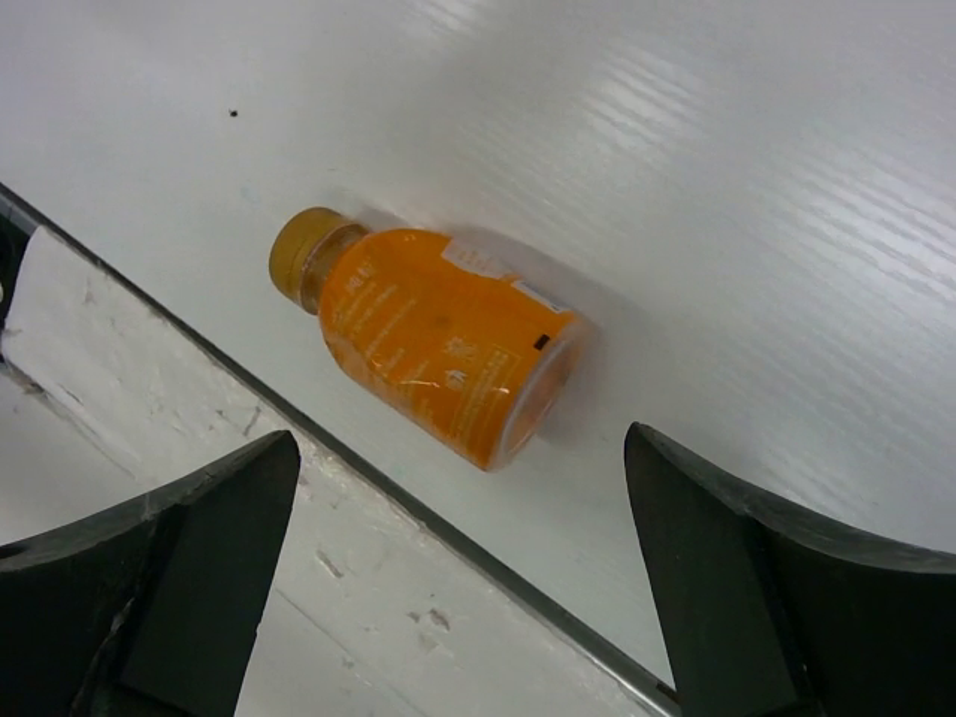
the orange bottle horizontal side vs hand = left
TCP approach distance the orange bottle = 0.055 meters
